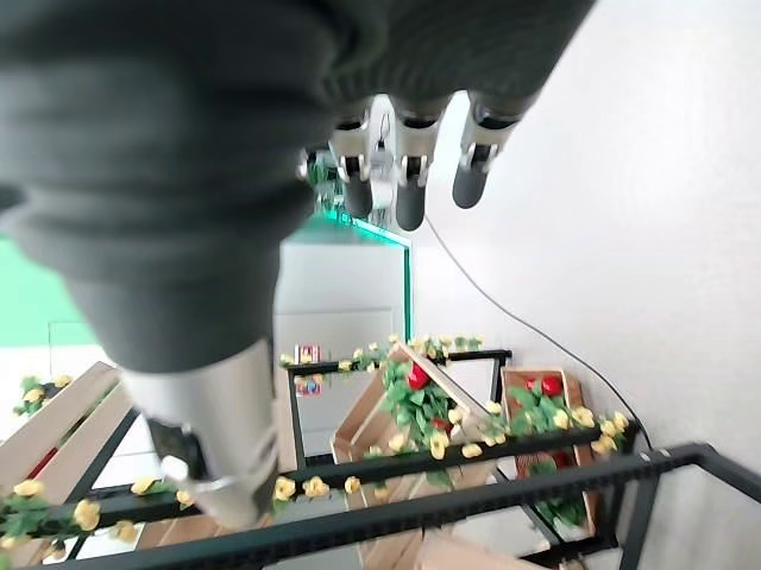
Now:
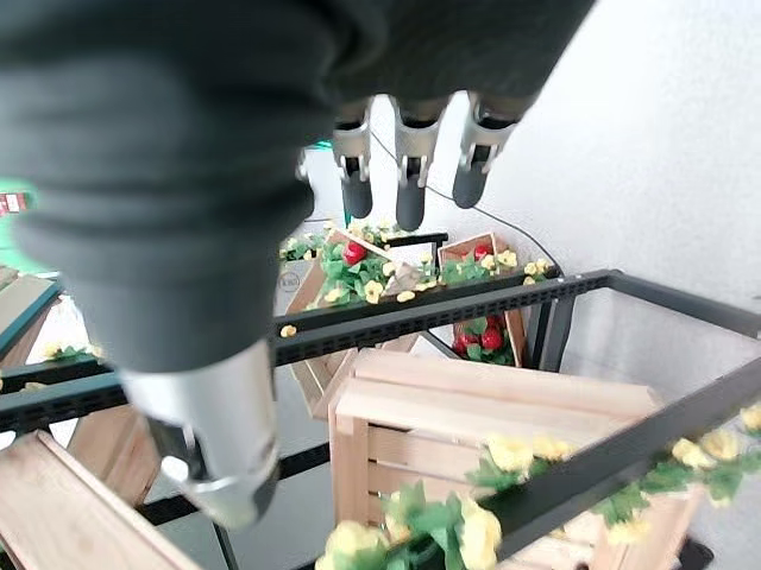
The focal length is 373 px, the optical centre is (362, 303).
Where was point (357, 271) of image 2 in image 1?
[420, 402]
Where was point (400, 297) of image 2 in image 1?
[465, 451]
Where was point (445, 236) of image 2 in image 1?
[508, 354]
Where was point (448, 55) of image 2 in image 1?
on the gripper
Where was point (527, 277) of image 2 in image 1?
[603, 434]
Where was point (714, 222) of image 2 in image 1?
out of view
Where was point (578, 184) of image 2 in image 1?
[663, 343]
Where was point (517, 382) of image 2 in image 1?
out of view
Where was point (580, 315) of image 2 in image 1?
[666, 484]
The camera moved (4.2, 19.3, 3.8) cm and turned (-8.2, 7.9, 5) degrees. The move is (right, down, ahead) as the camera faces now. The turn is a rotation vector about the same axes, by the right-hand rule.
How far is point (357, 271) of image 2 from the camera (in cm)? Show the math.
Same point in image 1: (420, 402)
Lens distortion: small
Corrected for the turn = (420, 402) rotated by (8.2, -7.9, -5) degrees = (373, 343)
Shift in y = 343 - 271 = 72 px
Pixels from centre = 343 - 303 = 40 px
Depth = (focal length * move down - pixels from centre * move ahead) / shift = (373 * 19.3 - 40 * 3.8) / 72 = (7198.9 - 152) / 72 = 7046.9 / 72 = 97.9 cm
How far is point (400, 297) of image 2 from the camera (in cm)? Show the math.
Same point in image 1: (465, 451)
Lens distortion: small
Corrected for the turn = (465, 451) rotated by (8.2, -7.9, -5) degrees = (417, 382)
Shift in y = 382 - 297 = 85 px
Pixels from centre = 382 - 303 = 79 px
Depth = (focal length * move down - pixels from centre * move ahead) / shift = (373 * 19.3 - 79 * 3.8) / 85 = (7198.9 - 300.2) / 85 = 6898.7 / 85 = 81.2 cm
